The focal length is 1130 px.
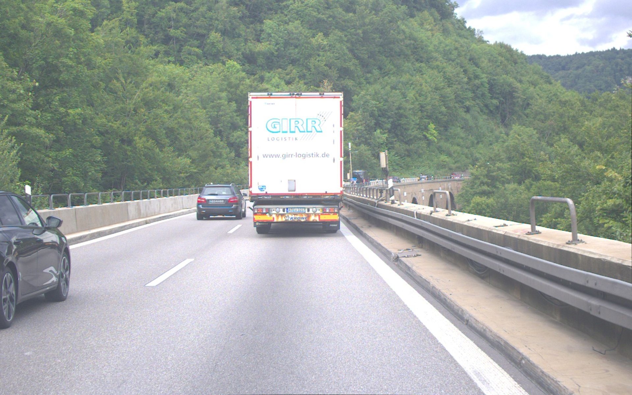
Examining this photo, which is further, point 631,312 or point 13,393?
point 13,393

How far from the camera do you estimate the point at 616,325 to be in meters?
8.12

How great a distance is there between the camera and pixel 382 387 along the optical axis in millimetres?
8636

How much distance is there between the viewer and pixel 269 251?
85.4ft

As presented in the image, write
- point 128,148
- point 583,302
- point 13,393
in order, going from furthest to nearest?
1. point 128,148
2. point 583,302
3. point 13,393

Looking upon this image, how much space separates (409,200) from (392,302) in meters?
13.4

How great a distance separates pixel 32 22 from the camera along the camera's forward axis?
6061cm

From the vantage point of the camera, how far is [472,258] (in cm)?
1529

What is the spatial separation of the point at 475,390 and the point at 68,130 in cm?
5827

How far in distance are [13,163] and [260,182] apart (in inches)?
473

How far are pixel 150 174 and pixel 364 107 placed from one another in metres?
46.6

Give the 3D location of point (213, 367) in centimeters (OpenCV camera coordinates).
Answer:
(-86, 147, 962)

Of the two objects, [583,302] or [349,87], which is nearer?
[583,302]

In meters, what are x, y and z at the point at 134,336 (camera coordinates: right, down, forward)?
(-1.84, 1.45, 11.52)

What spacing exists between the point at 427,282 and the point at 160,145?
59.6 m

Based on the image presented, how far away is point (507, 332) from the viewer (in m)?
10.6

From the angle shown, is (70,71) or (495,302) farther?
(70,71)

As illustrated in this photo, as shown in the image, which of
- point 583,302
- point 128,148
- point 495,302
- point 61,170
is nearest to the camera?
point 583,302

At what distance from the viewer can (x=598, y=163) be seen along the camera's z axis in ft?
109

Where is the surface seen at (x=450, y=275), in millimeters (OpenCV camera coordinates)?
(2072, 1226, 17055)

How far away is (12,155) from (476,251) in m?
25.8

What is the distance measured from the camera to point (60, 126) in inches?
2325

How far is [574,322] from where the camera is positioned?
9964 mm
